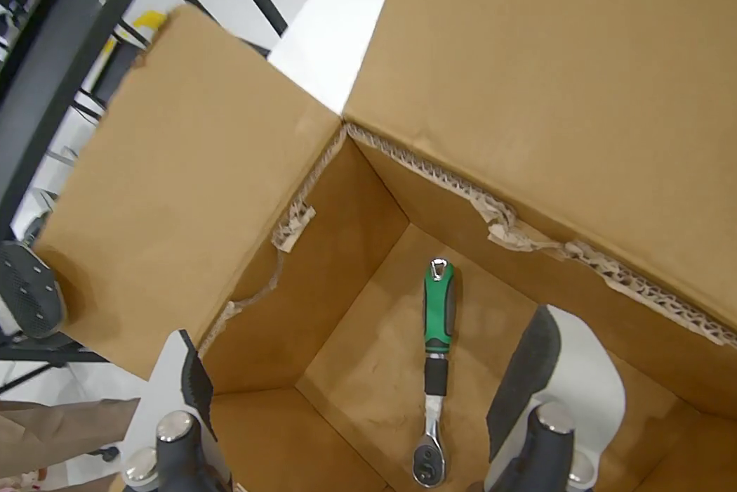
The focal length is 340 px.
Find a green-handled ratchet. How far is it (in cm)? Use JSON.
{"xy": [440, 300], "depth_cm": 30.6}
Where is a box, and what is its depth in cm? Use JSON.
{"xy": [593, 117], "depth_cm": 14.2}
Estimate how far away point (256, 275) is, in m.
0.235
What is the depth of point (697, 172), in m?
0.125
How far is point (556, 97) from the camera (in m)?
0.148
